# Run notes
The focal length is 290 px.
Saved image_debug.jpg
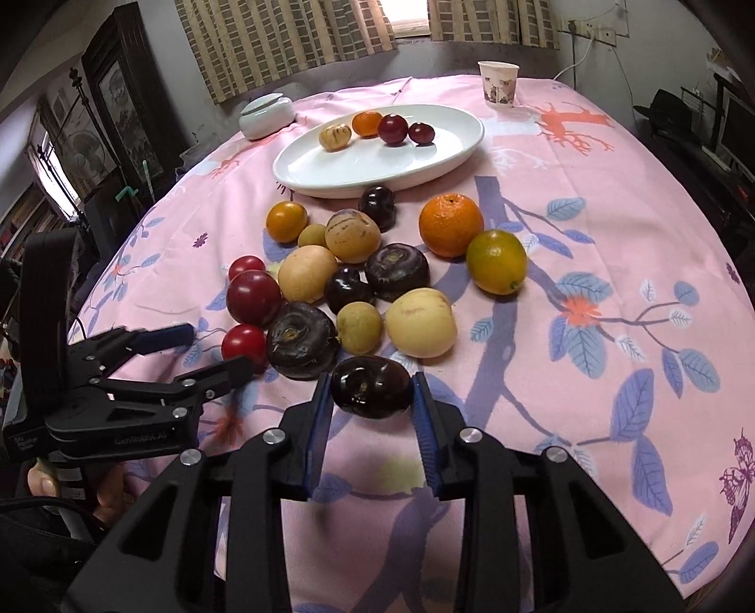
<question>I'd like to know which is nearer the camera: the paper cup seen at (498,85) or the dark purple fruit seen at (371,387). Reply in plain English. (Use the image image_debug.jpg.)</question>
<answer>It looks like the dark purple fruit is nearer.</answer>
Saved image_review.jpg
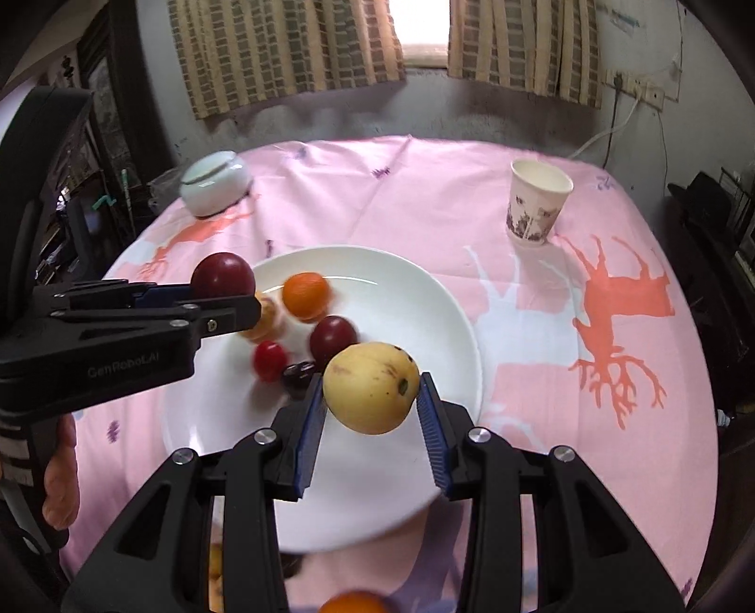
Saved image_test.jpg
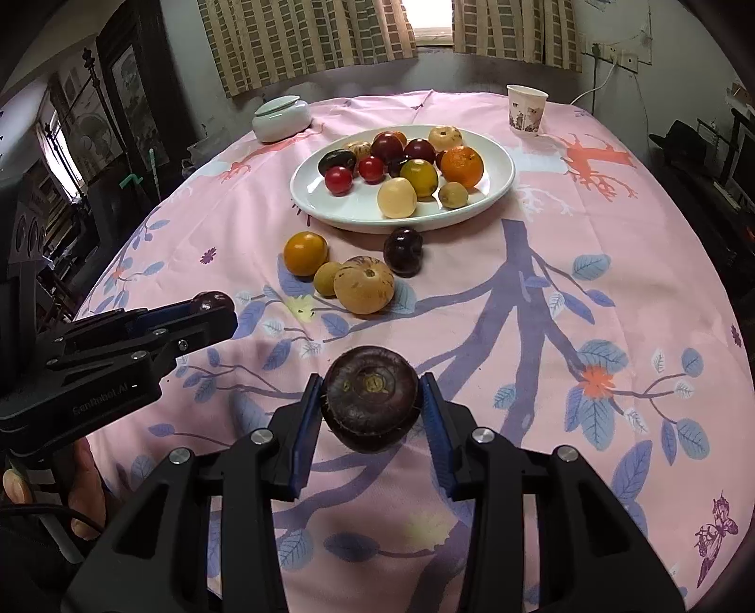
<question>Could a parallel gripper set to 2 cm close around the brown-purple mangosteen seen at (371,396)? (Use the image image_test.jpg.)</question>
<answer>no</answer>
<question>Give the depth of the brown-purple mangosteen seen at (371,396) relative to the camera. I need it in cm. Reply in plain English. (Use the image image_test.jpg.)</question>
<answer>10.4 cm.</answer>
